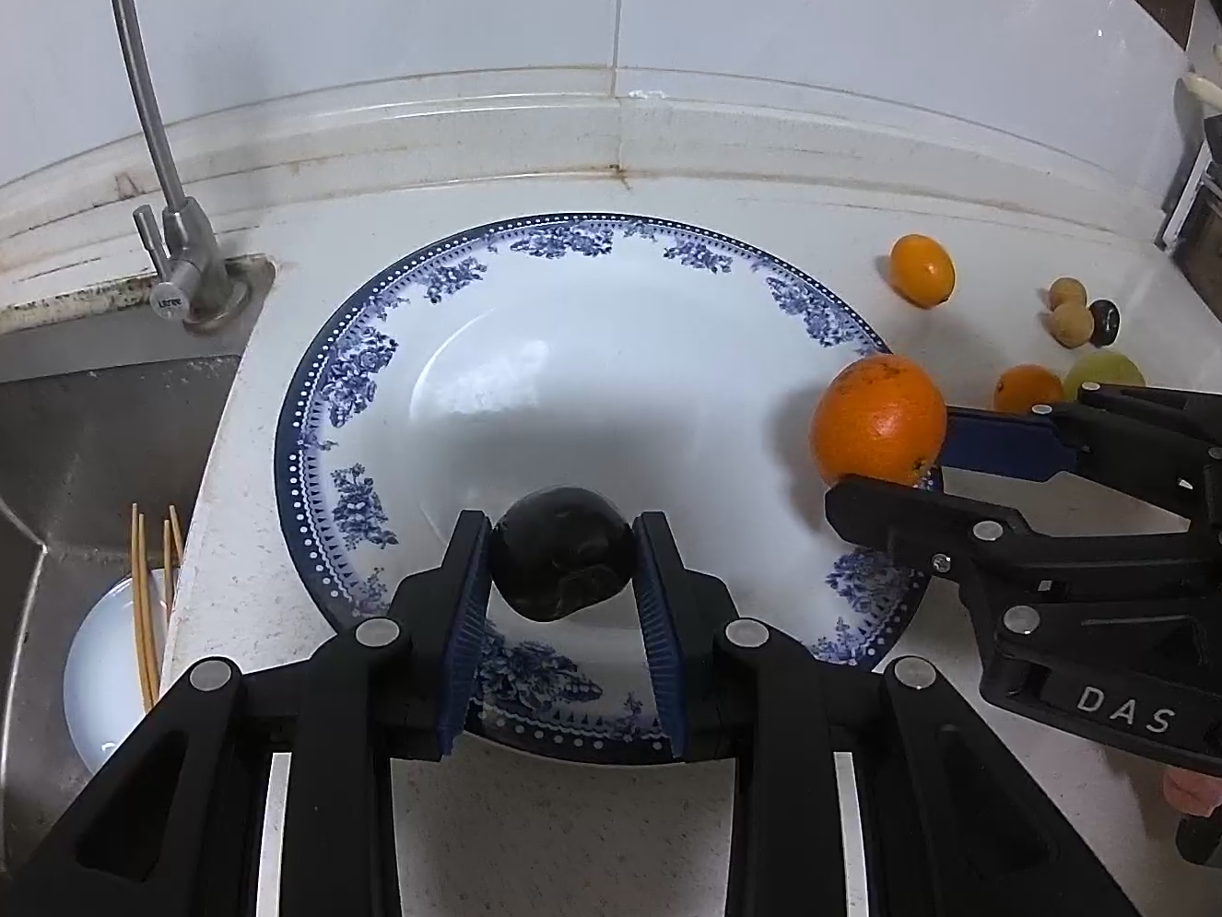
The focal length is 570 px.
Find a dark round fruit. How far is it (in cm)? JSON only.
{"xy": [559, 549], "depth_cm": 10.7}
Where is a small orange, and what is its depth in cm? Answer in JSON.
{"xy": [877, 420], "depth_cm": 12.5}
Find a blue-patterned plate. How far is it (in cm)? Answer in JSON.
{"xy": [647, 362], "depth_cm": 19.8}
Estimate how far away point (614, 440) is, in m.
0.175
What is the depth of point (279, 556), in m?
0.146
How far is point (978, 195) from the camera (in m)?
0.335
